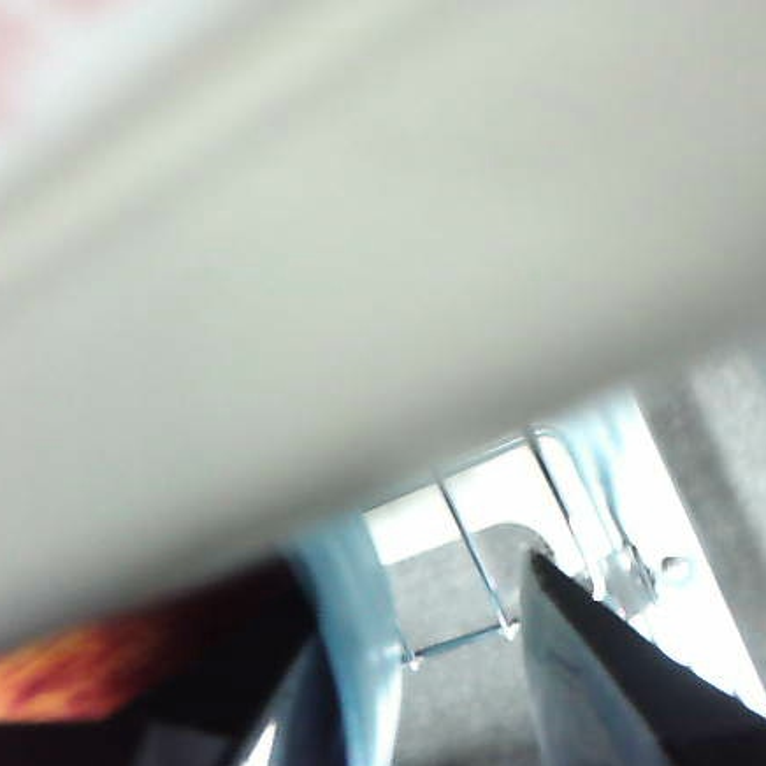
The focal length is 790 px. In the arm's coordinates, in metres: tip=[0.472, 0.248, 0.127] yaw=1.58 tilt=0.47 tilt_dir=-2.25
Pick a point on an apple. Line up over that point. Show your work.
Apple: pixel (62, 675)
Going straight down, the gripper lands at: (570, 484)
Offset right in the image ≈ -0.042 m
Offset up in the image ≈ -0.010 m
Image right, in the arm's axes = (cos(yaw), sin(yaw)) = (cos(1.58), sin(1.58)) = (-0.009, 1.000)
Image up, in the arm's axes = (-sin(yaw), cos(yaw)) = (-1.000, -0.009)
Move = offset right * image right + offset up * image up = -0.042 * (-0.009, 1.000) + (-0.010) * (-1.000, -0.009) = (0.010, -0.042) m
Goal = tip + move = (0.472, 0.248) + (0.010, -0.042) = (0.482, 0.206) m
Distance to move = sqrt(0.010^2 + (-0.042)^2) = 0.043 m
Lined up to begin with (within 0.02 m)? 0.043 >= 0.02, so no
